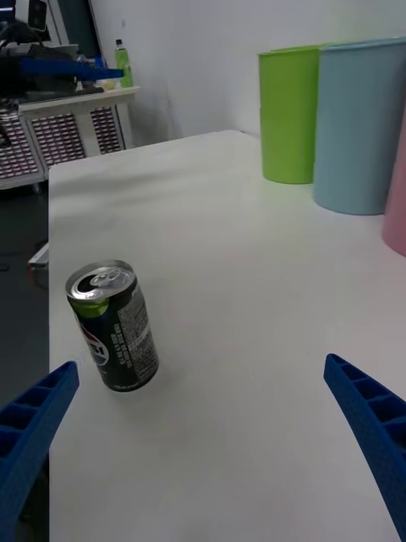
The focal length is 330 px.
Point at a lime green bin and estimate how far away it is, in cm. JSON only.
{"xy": [288, 87], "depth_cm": 55.3}
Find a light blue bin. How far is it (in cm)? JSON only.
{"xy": [361, 100], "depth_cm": 42.4}
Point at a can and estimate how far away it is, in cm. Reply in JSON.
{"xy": [110, 307], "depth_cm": 23.3}
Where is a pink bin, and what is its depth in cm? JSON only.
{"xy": [393, 234], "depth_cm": 41.6}
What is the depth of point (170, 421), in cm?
25.6
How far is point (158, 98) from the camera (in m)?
1.880
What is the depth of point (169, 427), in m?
0.252
